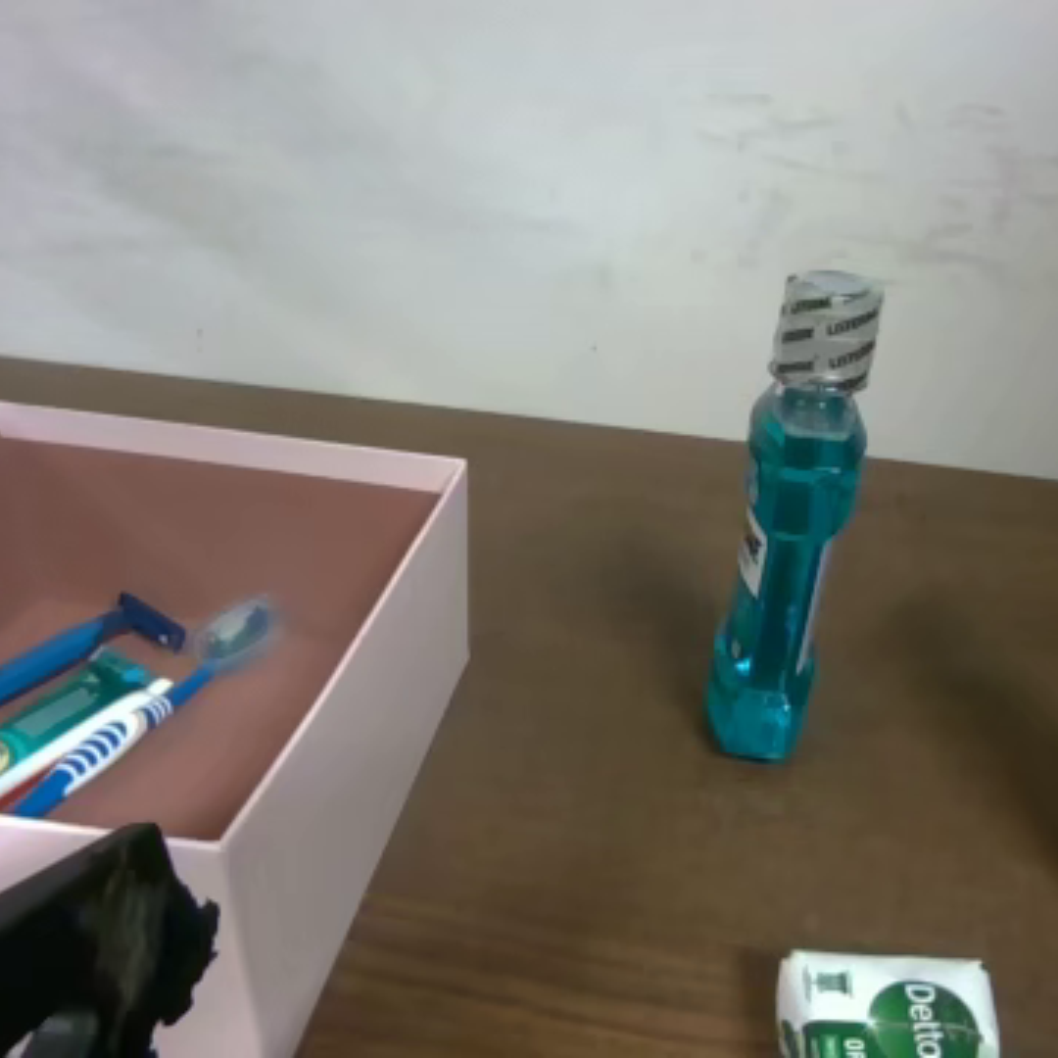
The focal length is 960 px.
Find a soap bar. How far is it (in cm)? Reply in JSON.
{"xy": [862, 1003], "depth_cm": 24.1}
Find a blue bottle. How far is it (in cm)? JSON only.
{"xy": [803, 424], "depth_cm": 30.0}
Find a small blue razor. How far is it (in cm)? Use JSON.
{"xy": [136, 618], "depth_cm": 38.9}
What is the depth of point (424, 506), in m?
0.36
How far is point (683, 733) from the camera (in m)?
0.37
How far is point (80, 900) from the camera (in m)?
0.07
